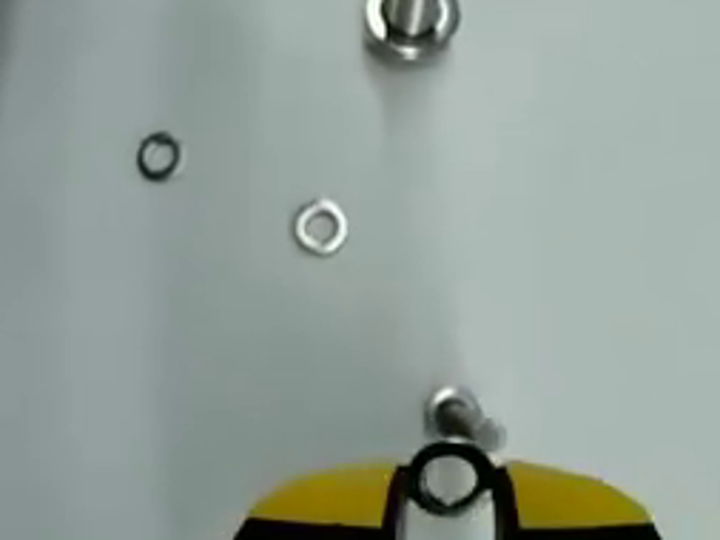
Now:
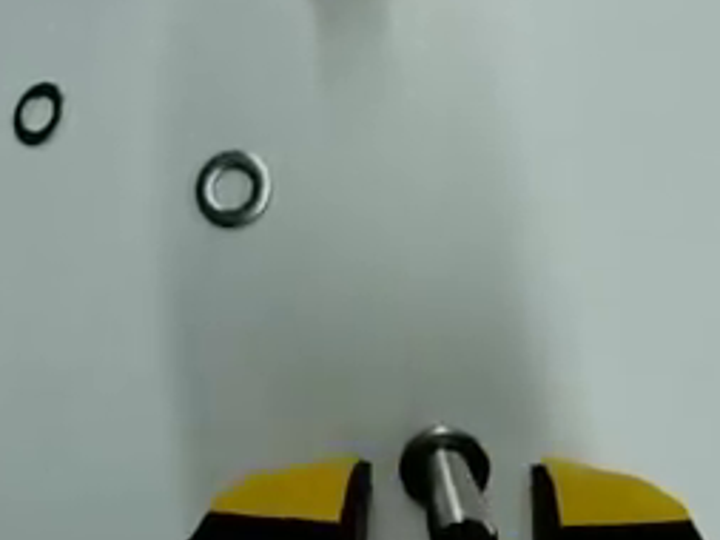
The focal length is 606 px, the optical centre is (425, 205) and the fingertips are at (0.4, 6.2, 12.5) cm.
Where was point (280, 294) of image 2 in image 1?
[355, 315]
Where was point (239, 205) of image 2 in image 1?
[324, 241]
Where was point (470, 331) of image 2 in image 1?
[491, 354]
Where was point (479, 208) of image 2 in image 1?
[493, 257]
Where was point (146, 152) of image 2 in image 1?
[248, 194]
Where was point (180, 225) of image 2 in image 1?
[277, 255]
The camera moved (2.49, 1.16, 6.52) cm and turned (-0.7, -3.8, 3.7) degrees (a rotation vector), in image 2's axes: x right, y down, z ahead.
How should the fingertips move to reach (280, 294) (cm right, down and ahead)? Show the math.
In image 1: (355, 315)
Lens distortion: small
Without the rotation = (355, 315) rotated by (0.7, 3.8, -3.7) degrees = (402, 310)
Shift in x = 402 - 280 = 122 px
Pixels from centre = 402 - 425 = -23 px
Depth = (focal length * move right - pixels from centre * move ahead) / shift = (606 * 2.49 - (-23) * 6.52) / 122 = (1508.94 - (-149.96)) / 122 = 1658.9 / 122 = 13.6 cm
Right of the camera ≈ -3.4 cm
Down from the camera ≈ 2.1 cm
From the fingertips = (right, down, depth) - fingertips = (-3.4, 2.1, 13.6) - (0.4, 6.2, 12.5) = (-3.8, -4.1, 1.1) cm
Would the fingertips close on that exact spot? no
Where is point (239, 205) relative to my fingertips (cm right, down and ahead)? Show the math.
In image 1: (324, 241)
Lens distortion: small
Without the rotation = (324, 241) rotated by (0.7, 3.8, -3.7) degrees = (367, 238)
Shift in x = 367 - 239 = 128 px
Pixels from centre = 367 - 425 = -58 px
Depth = (focal length * move right - pixels from centre * move ahead) / shift = (606 * 2.49 - (-58) * 6.52) / 128 = (1508.94 - (-378.16)) / 128 = 1887.1 / 128 = 14.7 cm
Right of the camera ≈ -4.7 cm
Down from the camera ≈ 0.0 cm
From the fingertips = (right, down, depth) - fingertips = (-4.7, 0.0, 14.7) - (0.4, 6.2, 12.5) = (-5.1, -6.2, 2.2) cm
Would the fingertips close on that exact spot? no
